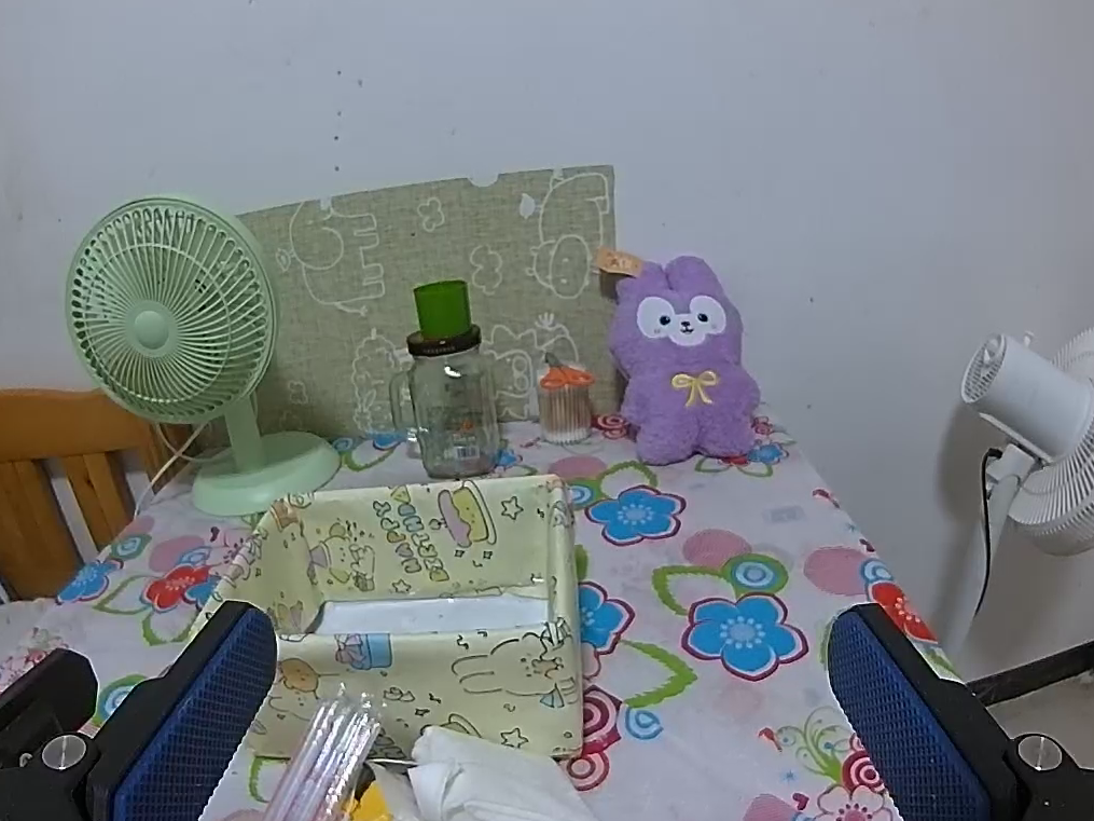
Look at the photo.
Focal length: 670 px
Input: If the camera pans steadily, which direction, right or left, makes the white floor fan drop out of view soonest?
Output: left
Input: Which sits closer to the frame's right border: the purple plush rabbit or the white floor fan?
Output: the white floor fan
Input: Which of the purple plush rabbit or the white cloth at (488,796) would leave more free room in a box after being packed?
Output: the white cloth
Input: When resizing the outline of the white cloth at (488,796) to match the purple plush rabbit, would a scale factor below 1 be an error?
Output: yes
